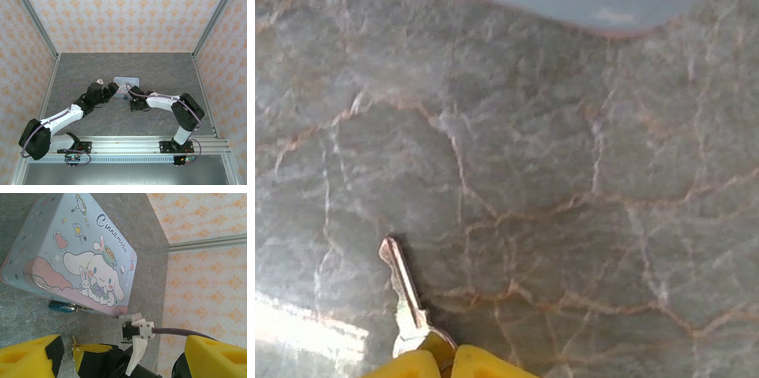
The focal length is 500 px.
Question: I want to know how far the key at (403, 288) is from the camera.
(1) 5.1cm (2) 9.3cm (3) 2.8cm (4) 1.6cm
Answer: (2) 9.3cm

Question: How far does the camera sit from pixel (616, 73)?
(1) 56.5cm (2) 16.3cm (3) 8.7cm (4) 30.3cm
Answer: (3) 8.7cm

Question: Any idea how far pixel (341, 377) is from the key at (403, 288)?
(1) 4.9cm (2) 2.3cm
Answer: (2) 2.3cm

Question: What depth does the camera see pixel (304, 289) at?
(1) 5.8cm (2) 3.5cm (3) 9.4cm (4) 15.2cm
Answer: (3) 9.4cm

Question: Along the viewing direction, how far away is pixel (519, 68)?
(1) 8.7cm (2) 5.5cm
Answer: (1) 8.7cm

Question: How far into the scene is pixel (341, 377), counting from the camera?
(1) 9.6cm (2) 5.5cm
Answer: (1) 9.6cm

